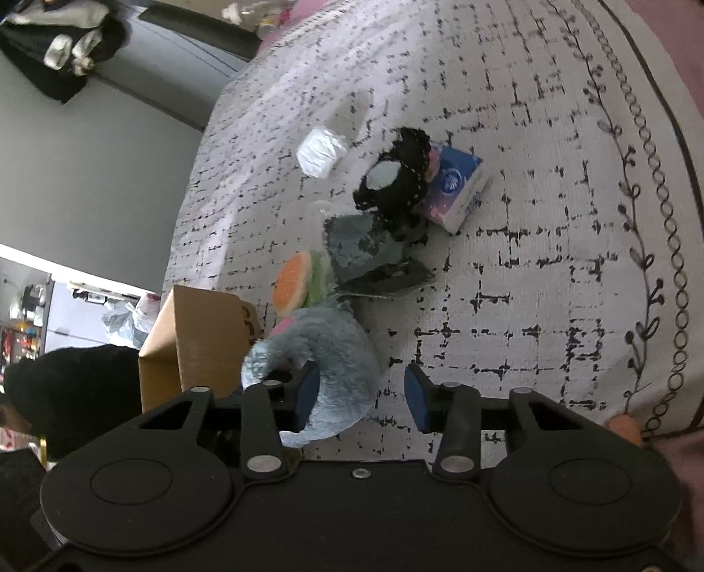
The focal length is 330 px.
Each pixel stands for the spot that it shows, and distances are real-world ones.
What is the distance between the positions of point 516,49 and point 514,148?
4.37 inches

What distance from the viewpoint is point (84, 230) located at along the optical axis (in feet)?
3.331

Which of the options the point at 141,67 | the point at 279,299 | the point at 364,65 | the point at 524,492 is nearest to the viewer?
the point at 524,492

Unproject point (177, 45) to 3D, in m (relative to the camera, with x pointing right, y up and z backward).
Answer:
(-0.772, 1.023, -0.915)

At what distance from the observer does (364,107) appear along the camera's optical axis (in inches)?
11.44

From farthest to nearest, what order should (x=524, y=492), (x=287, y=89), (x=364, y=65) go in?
1. (x=287, y=89)
2. (x=364, y=65)
3. (x=524, y=492)

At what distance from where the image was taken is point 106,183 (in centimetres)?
109.0

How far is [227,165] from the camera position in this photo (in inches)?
19.27

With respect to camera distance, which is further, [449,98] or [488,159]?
[449,98]

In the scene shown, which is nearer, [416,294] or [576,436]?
[576,436]

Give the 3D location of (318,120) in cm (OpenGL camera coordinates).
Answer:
(-4.9, 19.4, -33.8)

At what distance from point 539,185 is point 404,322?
129 millimetres

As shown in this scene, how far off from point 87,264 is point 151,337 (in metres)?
1.175

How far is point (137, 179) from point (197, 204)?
1.103 m

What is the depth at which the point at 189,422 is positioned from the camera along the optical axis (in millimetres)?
67

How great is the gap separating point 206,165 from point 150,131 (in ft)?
3.899

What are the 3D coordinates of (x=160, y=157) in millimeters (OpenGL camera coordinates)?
(-1008, 665, -1319)

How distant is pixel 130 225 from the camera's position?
1204 millimetres

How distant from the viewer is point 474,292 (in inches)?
7.70

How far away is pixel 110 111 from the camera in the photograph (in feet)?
3.449

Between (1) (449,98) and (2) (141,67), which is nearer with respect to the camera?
(1) (449,98)

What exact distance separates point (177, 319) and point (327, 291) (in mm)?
143

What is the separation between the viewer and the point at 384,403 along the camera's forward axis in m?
0.214
